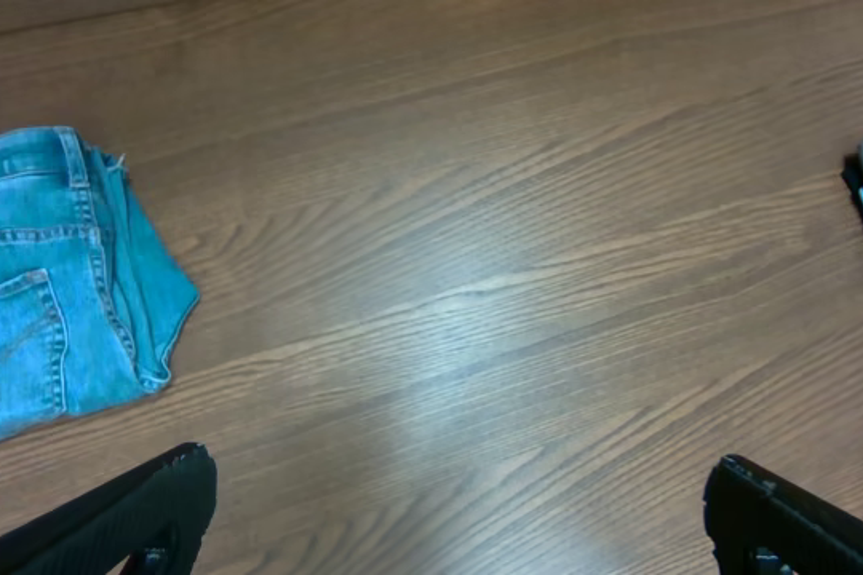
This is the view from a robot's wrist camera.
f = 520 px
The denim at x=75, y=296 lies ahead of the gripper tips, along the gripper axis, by 29.0cm.
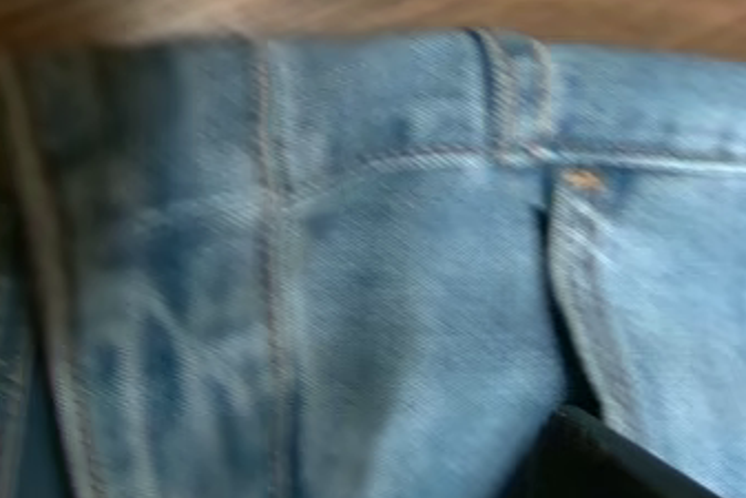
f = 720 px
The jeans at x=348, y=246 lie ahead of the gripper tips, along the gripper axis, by 4.7cm.
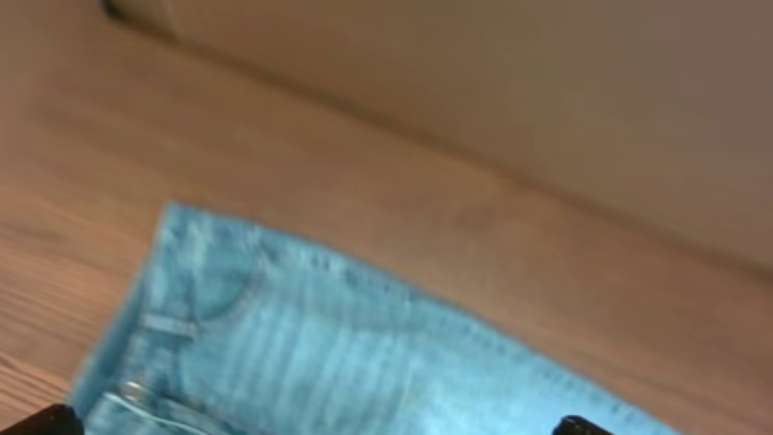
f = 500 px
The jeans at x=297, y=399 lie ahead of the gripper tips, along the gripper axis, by 28.8cm.
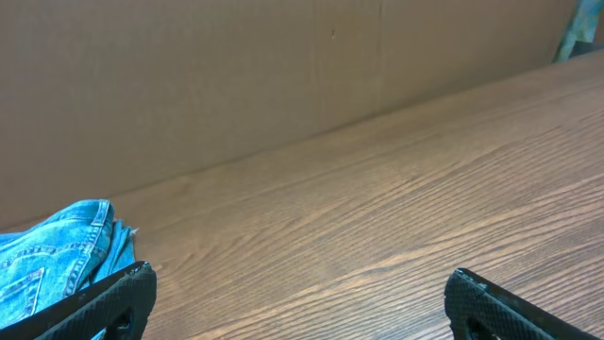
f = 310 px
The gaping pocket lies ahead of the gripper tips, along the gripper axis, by 15.4cm.
